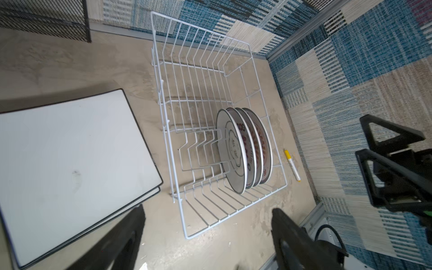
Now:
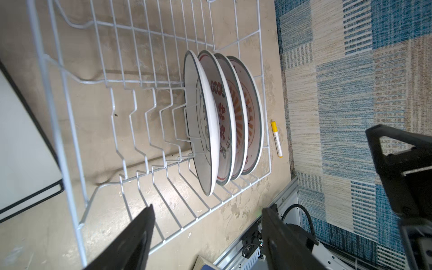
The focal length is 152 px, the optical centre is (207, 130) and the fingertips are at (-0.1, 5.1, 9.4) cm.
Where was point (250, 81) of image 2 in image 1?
[258, 120]
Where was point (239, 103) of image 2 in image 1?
[254, 134]
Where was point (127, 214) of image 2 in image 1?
[194, 211]
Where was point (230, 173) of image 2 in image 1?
[254, 181]
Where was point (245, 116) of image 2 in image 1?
[259, 142]
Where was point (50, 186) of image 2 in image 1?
[155, 187]
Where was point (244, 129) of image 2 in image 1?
[259, 150]
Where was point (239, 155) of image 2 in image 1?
[258, 168]
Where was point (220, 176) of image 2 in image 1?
[247, 183]
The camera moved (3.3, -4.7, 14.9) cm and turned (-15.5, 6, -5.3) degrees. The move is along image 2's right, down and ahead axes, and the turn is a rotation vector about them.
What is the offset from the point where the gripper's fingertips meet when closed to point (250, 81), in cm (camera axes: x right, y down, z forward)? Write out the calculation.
Same point in image 1: (258, 120)
Lens distortion: small
With the camera's turn undone = (258, 120) rotated by (15.5, -6, 5.3) degrees = (246, 82)
Shift in x = 246 - 250 = -4 px, too small to triangulate
Estimated depth ≈ 19.6 cm
Right of the camera ≈ 5.5 cm
Down from the camera ≈ -6.0 cm
From the fingertips = (right, down, depth) - fingertips = (5.5, -6.0, 19.6) - (-0.1, 5.1, 9.4) = (5.6, -11.1, 10.2) cm
Is that point where the fingertips would close? no
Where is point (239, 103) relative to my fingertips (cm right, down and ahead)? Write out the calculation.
Same point in image 1: (254, 134)
Lens distortion: small
With the camera's turn undone = (254, 134) rotated by (15.5, -6, 5.3) degrees = (239, 96)
Shift in y = 96 - 103 = -7 px, too small to triangulate
Estimated depth ≈ 17.9 cm
Right of the camera ≈ 3.8 cm
Down from the camera ≈ -3.0 cm
From the fingertips = (right, down, depth) - fingertips = (3.8, -3.0, 17.9) - (-0.1, 5.1, 9.4) = (3.9, -8.1, 8.5) cm
Is that point where the fingertips would close? no
